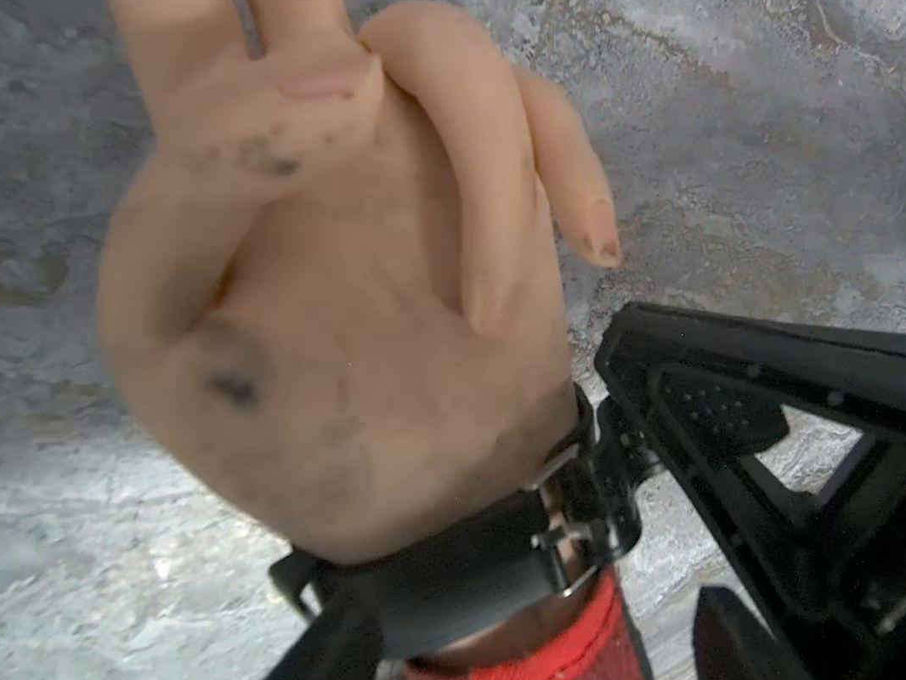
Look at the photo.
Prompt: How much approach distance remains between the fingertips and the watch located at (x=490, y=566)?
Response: 1.6cm

